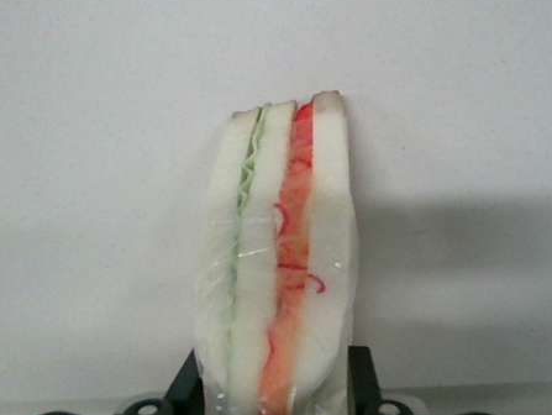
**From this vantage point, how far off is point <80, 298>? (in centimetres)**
About 23.0 cm.

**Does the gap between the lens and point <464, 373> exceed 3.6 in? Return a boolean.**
True

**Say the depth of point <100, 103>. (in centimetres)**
It's roughly 21.1 cm from the lens.

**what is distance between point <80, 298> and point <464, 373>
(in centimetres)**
18.0 cm or so.

